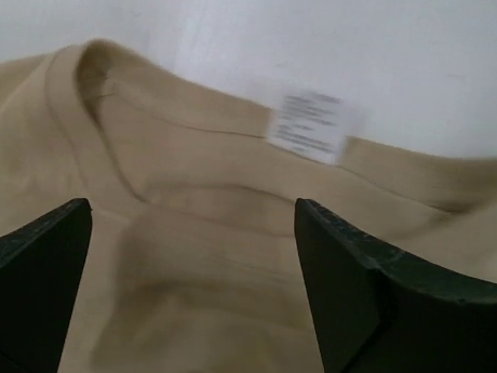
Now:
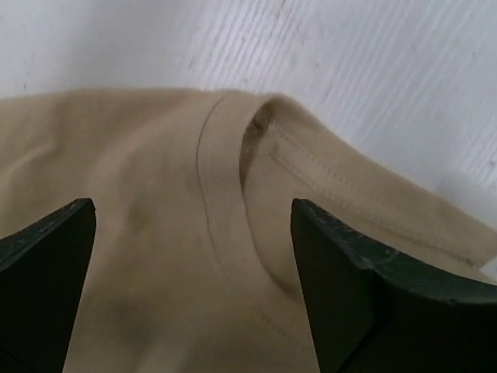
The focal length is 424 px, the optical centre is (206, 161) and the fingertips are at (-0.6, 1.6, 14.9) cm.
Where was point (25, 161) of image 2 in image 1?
out of view
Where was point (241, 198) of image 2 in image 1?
[99, 136]
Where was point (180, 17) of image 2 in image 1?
out of view
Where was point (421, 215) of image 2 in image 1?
[234, 114]
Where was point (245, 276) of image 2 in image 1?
[113, 199]
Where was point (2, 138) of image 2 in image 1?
out of view
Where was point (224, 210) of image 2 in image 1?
[87, 148]
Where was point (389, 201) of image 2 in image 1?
[210, 110]
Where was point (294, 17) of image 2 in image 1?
out of view
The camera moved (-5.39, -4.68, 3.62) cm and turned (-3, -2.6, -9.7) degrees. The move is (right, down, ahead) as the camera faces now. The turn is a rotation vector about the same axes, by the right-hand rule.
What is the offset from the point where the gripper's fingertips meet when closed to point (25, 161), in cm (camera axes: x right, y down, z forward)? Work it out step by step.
In image 1: out of view, so can't triangulate
Depth by eye ~ 18.5 cm
Right of the camera = (x - centre x) * depth / focal length = (25 - 206) * 18.5 / 424 = -7.9 cm
Down from the camera = (y - centre y) * depth / focal length = (161 - 161) * 18.5 / 424 = 0.0 cm
Offset = (right, down, depth) - fingertips = (-7.9, 0.0, 18.5) - (-0.6, 1.6, 14.9) = (-7.3, -1.6, 3.6) cm
Between the fingers? no
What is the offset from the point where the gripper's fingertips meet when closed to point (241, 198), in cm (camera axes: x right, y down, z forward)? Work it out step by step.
In image 1: (99, 136)
Lens distortion: small
With the camera's turn undone = (99, 136) rotated by (3, 2.6, 9.7) degrees = (126, 98)
Shift in x = 126 - 241 = -115 px
Pixels from centre = 126 - 206 = -80 px
Depth = (focal length * move right - pixels from centre * move ahead) / shift = (424 * (-5.39) - (-80) * 3.62) / (-115) = (-2285.36 - (-289.6)) / (-115) = -1995.76 / (-115) = 17.4 cm
Right of the camera = (x - centre x) * depth / focal length = (241 - 206) * 17.4 / 424 = 1.4 cm
Down from the camera = (y - centre y) * depth / focal length = (198 - 161) * 17.4 / 424 = 1.5 cm
Offset = (right, down, depth) - fingertips = (1.4, 1.5, 17.4) - (-0.6, 1.6, 14.9) = (2.0, -0.1, 2.5) cm
Between the fingers? no
